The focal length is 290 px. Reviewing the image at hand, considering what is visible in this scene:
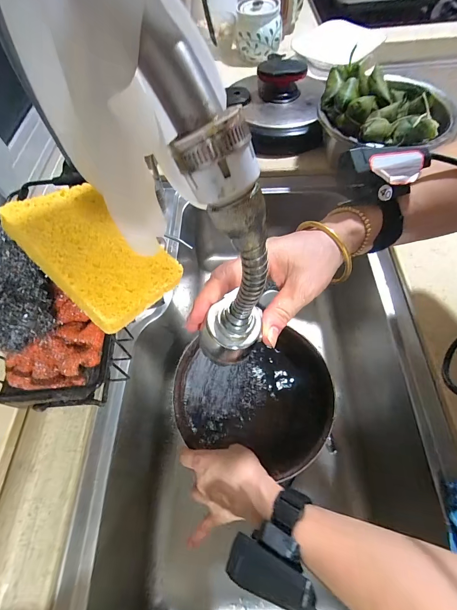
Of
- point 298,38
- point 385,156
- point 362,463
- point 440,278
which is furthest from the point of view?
point 298,38

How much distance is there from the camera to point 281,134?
548 millimetres

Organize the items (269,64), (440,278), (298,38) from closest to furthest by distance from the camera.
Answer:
1. (440,278)
2. (269,64)
3. (298,38)

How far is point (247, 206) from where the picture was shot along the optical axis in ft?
0.386

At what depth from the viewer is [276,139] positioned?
55.1 cm

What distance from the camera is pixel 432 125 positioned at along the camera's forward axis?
415 mm

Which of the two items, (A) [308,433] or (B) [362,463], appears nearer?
(A) [308,433]

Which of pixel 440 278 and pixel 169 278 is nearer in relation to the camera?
pixel 169 278

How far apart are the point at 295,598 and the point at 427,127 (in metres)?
0.565

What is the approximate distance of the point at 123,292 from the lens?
0.183 metres

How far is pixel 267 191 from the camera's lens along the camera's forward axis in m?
0.573

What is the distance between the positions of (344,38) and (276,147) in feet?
1.765

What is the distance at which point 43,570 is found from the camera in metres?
0.299

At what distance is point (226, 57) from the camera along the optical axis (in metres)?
0.758

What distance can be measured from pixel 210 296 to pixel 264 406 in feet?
1.008

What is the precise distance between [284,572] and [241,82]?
0.795m

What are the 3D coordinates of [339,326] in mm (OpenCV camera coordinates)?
(226, 43, 603)

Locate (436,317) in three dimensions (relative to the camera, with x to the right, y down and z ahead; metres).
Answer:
(0.278, 0.015, 0.397)

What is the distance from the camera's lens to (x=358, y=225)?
249 millimetres

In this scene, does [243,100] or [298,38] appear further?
[298,38]

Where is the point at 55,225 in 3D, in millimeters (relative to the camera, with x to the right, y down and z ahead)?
(-115, -53, 188)

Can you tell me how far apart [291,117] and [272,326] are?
1.668ft

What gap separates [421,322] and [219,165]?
39.4 centimetres
